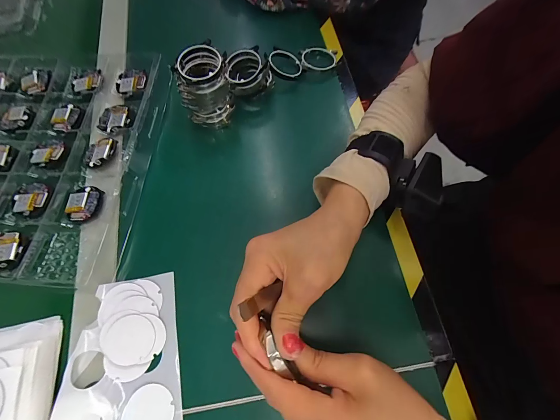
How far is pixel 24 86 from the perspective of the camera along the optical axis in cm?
36.2

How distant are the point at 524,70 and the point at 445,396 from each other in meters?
0.259

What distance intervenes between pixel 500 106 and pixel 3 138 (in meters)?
0.541

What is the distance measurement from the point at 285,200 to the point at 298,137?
5.79 inches

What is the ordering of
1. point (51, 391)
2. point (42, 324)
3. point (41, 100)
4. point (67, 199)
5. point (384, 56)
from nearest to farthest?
point (51, 391) < point (42, 324) < point (67, 199) < point (41, 100) < point (384, 56)

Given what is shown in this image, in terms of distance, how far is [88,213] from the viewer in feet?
0.944

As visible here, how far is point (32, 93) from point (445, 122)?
50.1 centimetres

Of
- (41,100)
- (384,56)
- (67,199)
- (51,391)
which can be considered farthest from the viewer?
(384,56)

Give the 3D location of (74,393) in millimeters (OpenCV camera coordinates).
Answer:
(-171, 153, 224)

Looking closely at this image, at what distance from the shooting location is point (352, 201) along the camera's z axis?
20.8cm

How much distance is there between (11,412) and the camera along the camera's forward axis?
206mm

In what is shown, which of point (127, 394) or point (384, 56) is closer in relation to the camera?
point (127, 394)

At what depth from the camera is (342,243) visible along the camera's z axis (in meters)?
0.185

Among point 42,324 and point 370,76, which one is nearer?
point 42,324

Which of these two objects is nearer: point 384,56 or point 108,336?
point 108,336

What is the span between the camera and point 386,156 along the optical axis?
232 millimetres

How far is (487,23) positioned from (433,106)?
2.67 inches

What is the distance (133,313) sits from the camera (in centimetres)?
25.2

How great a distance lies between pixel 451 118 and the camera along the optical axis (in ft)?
0.816

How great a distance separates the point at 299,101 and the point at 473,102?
215 mm

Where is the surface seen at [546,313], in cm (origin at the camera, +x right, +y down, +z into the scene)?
(20.2, 7.8, 20.5)

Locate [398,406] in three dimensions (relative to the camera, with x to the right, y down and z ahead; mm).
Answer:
(71, 117, 161)

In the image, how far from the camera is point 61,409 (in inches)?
8.66
